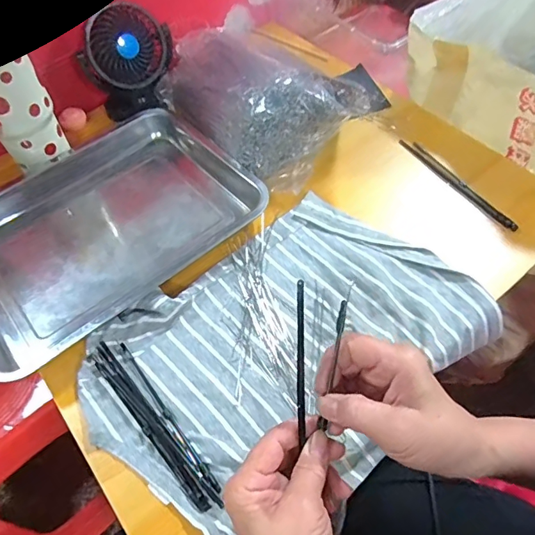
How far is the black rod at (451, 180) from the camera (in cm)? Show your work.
Edge pixels: (403, 140), (515, 231)
Physical span ≈ 18.0 cm
Apparent span = √((515 − 403)² + (231 − 140)²) = 144 px
Focal length ≈ 450 px
Distance = focal length × physical span ÷ apparent span = 450 × 18.0 ÷ 144 = 56.2 cm
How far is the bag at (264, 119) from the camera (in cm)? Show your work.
Edge pixels: (183, 38), (325, 143)
Physical span ≈ 23.4 cm
Apparent span = √((325 − 183)² + (143 − 38)²) = 177 px
Distance = focal length × physical span ÷ apparent span = 450 × 23.4 ÷ 177 = 59.5 cm
